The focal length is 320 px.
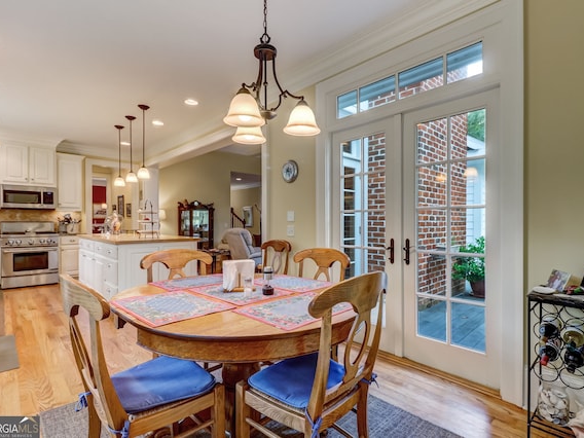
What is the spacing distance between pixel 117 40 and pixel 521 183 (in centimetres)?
330

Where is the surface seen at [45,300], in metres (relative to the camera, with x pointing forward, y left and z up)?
(4.86, 3.59, -1.20)

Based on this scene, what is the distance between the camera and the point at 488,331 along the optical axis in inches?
84.2

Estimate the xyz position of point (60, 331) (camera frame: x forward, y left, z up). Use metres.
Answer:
(3.51, 2.44, -1.19)

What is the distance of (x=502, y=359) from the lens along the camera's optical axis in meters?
2.03

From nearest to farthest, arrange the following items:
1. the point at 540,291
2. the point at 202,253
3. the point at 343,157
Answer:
the point at 540,291 → the point at 202,253 → the point at 343,157

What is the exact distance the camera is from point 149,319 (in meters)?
1.39

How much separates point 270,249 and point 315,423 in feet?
8.89

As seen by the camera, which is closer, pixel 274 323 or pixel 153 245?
pixel 274 323

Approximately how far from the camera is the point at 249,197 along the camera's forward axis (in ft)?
42.0

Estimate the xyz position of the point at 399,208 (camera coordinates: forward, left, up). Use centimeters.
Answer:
(262, -88, 9)

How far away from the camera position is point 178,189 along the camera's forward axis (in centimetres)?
773

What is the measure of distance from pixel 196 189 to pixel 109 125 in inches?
107

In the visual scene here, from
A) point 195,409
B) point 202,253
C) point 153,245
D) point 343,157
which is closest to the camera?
point 195,409

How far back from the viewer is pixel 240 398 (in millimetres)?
1383

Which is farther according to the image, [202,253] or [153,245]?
[153,245]

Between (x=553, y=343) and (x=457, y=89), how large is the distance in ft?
5.58

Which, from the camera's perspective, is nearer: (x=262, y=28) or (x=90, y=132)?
(x=262, y=28)

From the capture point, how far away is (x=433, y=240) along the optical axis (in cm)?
248

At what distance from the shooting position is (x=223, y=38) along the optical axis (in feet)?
9.10

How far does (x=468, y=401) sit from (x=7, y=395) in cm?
303

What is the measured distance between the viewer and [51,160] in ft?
20.3

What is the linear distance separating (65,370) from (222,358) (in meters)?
2.15
